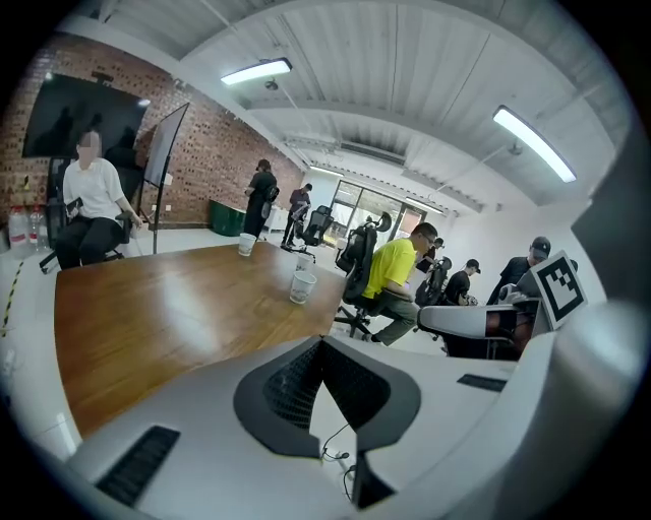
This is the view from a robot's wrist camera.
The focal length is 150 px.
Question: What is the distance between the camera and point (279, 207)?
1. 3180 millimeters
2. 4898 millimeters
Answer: 2

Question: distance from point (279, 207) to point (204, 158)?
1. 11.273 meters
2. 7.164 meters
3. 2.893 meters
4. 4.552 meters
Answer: 3

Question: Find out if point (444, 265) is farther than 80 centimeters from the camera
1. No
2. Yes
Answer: 2

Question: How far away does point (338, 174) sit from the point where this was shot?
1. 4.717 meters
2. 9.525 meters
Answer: 1

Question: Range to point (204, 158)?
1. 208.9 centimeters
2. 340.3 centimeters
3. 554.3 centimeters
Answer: 1

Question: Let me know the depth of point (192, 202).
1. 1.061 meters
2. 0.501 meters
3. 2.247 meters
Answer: 3

